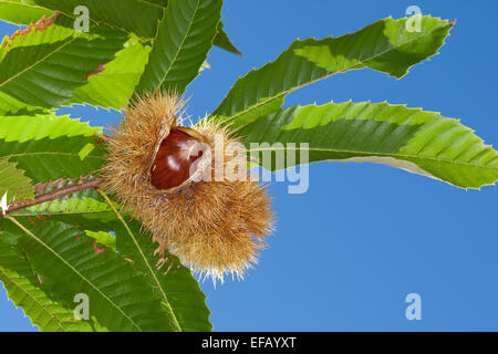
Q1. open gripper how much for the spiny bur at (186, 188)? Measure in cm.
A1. about 5.2 centimeters

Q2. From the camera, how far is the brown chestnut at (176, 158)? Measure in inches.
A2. about 13.1 inches

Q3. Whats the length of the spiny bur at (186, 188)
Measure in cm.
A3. about 8.3 centimeters

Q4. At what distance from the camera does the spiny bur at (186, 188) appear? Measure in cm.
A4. about 33.8 centimeters

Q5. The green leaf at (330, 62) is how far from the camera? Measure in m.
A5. about 0.349 meters

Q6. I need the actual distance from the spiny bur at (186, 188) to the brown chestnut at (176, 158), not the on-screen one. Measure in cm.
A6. about 1.4 centimeters

